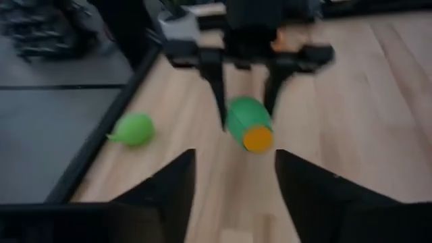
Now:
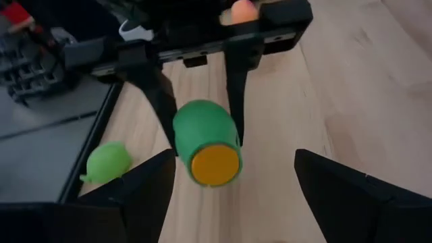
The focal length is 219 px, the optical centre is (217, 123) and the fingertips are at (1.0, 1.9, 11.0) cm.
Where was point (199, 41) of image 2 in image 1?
[252, 55]
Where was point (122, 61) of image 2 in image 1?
[203, 58]
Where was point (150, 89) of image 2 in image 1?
[216, 80]
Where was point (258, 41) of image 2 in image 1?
[295, 66]
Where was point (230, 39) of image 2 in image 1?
[276, 60]
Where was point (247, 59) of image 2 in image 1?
[285, 75]
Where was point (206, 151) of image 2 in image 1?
[255, 132]
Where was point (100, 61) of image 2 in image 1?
[185, 54]
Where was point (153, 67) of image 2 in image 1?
[221, 65]
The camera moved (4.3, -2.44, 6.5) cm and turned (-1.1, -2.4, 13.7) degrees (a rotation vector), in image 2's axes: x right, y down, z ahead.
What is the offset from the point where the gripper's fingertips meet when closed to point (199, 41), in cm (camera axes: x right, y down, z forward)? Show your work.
Match in image 1: (252, 55)
Lens distortion: small
Without the rotation = (252, 55) rotated by (1.1, 2.4, -13.7) degrees = (244, 42)
Disparity in x = 244 - 199 = 45 px
Pixels from centre = 244 - 217 = 27 px
Depth = (focal length * move right - pixels from centre * move ahead) / disparity = (219 * 4.3 - 27 * 6.5) / 45 = (941.7 - 175.5) / 45 = 766.2 / 45 = 17.0 cm
Right of the camera = (x - centre x) * depth / focal length = (199 - 217) * 17.0 / 219 = -1.4 cm
Down from the camera = (y - centre y) * depth / focal length = (41 - 123) * 17.0 / 219 = -6.4 cm
From the fingertips = (right, down, depth) - fingertips = (-1.4, -6.4, 17.0) - (1.0, 1.9, 11.0) = (-2.4, -8.3, 6.0) cm
Would the fingertips close on that exact spot? no
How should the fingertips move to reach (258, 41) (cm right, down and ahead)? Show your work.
Match in image 1: (295, 66)
Lens distortion: small
Without the rotation = (295, 66) rotated by (1.1, 2.4, -13.7) degrees = (289, 42)
Disparity in x = 289 - 258 = 31 px
Pixels from centre = 289 - 217 = 72 px
Depth = (focal length * move right - pixels from centre * move ahead) / disparity = (219 * 4.3 - 72 * 6.5) / 31 = (941.7 - 468) / 31 = 473.7 / 31 = 15.3 cm
Right of the camera = (x - centre x) * depth / focal length = (258 - 217) * 15.3 / 219 = 2.9 cm
Down from the camera = (y - centre y) * depth / focal length = (41 - 123) * 15.3 / 219 = -5.7 cm
From the fingertips = (right, down, depth) - fingertips = (2.9, -5.7, 15.3) - (1.0, 1.9, 11.0) = (1.9, -7.6, 4.3) cm
Would the fingertips close on that exact spot? no
